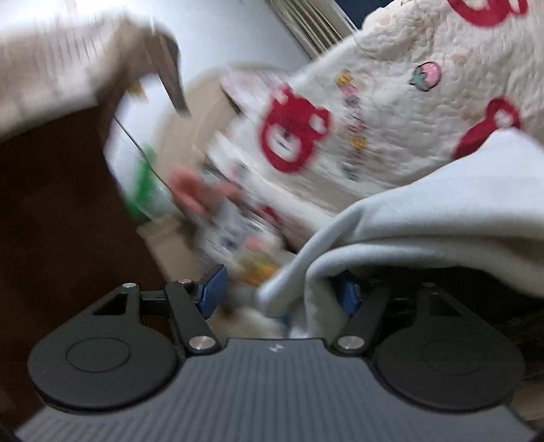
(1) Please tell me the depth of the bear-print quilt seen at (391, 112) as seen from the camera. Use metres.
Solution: 0.441 metres.
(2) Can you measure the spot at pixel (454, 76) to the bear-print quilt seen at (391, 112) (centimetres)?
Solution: 15.9 centimetres.
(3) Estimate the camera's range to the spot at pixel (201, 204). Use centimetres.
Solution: 54.5 centimetres.
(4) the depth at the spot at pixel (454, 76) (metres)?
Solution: 0.342 metres.
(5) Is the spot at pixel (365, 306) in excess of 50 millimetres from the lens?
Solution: Yes.
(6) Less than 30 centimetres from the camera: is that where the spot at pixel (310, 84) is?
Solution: No.
